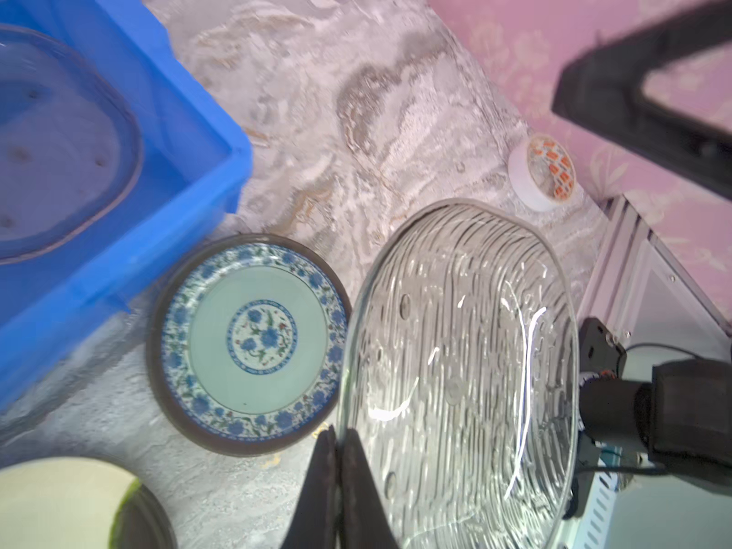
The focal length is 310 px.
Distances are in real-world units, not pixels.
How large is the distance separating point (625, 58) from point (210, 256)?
23.5 centimetres

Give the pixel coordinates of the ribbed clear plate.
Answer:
(460,362)

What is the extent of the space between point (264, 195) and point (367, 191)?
0.102 metres

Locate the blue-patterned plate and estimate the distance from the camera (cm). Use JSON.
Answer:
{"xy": [246, 342], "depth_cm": 23.4}

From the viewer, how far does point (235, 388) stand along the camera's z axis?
225 millimetres

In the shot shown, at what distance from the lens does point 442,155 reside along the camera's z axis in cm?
36.3

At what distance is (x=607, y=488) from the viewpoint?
0.360 m

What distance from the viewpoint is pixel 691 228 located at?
490mm

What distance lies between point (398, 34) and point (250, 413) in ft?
1.367

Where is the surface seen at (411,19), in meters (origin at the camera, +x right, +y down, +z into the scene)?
(0.056, -0.299, 0.388)

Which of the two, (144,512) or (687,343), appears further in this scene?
(687,343)

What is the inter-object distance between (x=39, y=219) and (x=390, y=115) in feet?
1.042

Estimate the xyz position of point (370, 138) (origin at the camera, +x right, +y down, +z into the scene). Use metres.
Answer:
(0.004, -0.134, 0.325)

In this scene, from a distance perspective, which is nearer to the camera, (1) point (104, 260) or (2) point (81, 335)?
(1) point (104, 260)

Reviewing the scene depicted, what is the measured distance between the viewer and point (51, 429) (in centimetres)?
17.7

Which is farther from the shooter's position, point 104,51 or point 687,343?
point 687,343

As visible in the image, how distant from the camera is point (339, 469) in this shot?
77 millimetres

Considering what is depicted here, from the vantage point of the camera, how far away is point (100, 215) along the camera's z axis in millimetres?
201

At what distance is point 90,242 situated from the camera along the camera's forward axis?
0.650 ft
